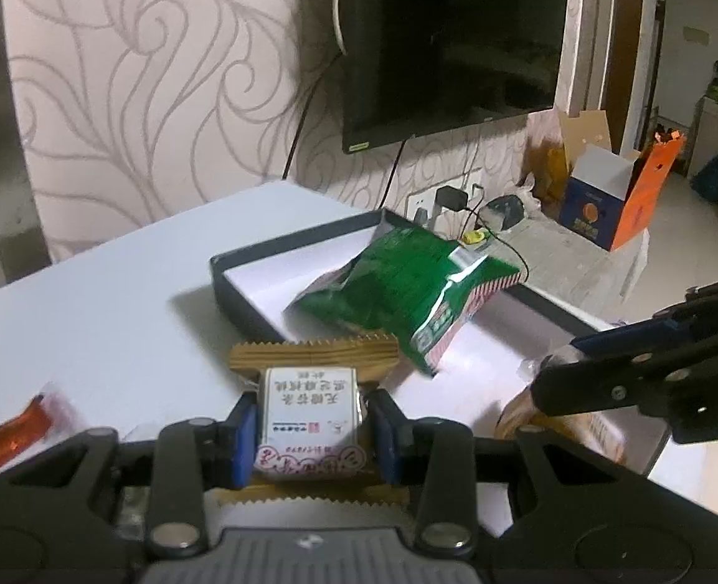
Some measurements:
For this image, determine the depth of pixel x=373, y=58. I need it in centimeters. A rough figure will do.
Roughly 62 cm from the viewpoint.
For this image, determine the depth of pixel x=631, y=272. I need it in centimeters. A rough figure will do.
Roughly 148 cm from the viewpoint.
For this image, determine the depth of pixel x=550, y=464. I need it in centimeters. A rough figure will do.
Roughly 8 cm from the viewpoint.
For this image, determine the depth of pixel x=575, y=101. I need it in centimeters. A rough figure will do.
Roughly 157 cm from the viewpoint.
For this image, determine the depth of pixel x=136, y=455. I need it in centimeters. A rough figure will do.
Roughly 9 cm from the viewpoint.
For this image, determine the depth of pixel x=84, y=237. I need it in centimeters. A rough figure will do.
Roughly 50 cm from the viewpoint.
